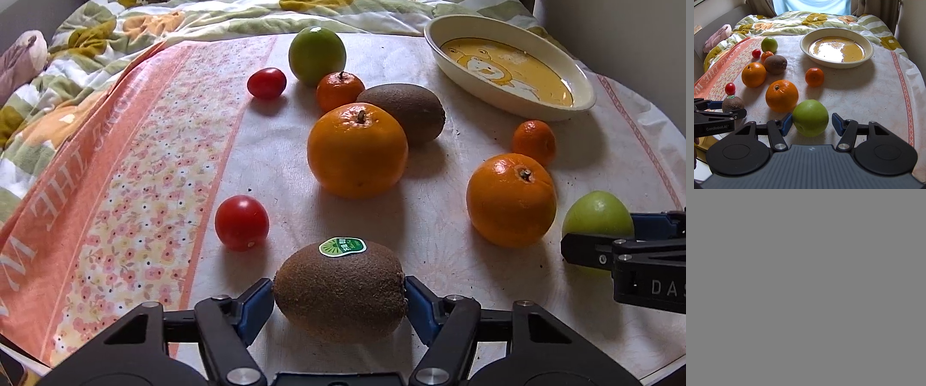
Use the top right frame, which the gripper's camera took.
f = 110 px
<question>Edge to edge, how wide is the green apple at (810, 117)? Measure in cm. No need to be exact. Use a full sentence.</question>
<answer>The width across the green apple at (810, 117) works out to 4 centimeters.</answer>
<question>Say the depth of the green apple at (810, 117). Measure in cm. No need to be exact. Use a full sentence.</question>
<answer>Relative to the camera, the green apple at (810, 117) sits at a depth of 12 centimeters.</answer>
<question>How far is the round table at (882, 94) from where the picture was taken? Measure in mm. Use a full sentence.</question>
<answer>Along the camera's viewing axis, the round table at (882, 94) is 191 millimeters out.</answer>
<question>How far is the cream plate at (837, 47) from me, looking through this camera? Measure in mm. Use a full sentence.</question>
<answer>The cream plate at (837, 47) has a depth from the camera of 289 millimeters.</answer>
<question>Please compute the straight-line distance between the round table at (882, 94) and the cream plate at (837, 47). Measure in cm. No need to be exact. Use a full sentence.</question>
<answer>The Euclidean distance from the round table at (882, 94) to the cream plate at (837, 47) measures 18 centimeters.</answer>
